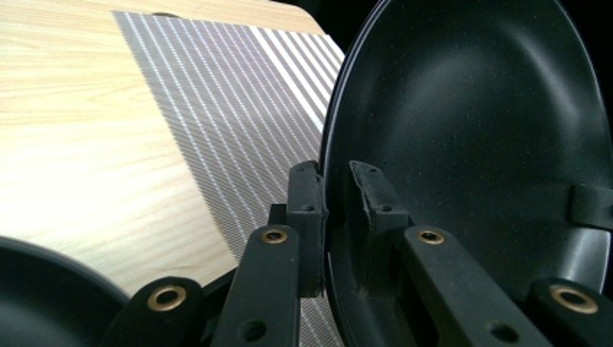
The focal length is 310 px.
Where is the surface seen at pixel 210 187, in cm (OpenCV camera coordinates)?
(-7.1, 1.0, 23.3)

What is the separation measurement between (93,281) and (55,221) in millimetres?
65

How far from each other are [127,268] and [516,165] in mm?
230

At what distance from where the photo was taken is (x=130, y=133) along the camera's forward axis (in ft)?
0.734

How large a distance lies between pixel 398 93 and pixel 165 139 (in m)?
0.176

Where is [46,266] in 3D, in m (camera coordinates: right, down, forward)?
(-0.106, 0.038, 0.127)

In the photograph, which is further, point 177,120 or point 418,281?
point 177,120

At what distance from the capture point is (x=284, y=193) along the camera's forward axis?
0.266m

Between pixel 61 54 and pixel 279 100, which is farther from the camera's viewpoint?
pixel 279 100

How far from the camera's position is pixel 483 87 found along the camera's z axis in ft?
0.553

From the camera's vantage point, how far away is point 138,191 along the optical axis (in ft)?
0.670

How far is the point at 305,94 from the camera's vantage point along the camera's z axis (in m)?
0.362

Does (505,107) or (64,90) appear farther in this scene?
(64,90)

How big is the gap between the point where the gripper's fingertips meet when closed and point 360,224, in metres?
0.030

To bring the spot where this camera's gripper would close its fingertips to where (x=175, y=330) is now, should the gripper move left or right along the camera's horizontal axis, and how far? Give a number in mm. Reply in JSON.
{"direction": "left", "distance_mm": 31}

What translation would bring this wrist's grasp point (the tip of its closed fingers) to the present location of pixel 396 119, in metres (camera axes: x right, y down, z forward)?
(0.032, -0.032, 0.031)

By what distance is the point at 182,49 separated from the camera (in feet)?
0.979

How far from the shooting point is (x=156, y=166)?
22.0cm

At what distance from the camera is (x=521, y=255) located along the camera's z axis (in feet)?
0.582

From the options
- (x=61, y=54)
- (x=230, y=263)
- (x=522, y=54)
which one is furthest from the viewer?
(x=61, y=54)

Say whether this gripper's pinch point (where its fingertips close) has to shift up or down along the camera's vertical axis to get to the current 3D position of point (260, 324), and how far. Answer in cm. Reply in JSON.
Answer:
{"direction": "down", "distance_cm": 1.6}

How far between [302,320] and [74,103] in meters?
0.216

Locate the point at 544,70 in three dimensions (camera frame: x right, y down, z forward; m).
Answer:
(0.137, -0.060, 0.180)

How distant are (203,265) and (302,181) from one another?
13.5 cm

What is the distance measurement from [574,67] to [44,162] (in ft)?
1.044

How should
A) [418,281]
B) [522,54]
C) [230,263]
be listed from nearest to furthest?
[418,281] → [522,54] → [230,263]

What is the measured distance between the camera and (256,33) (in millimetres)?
380
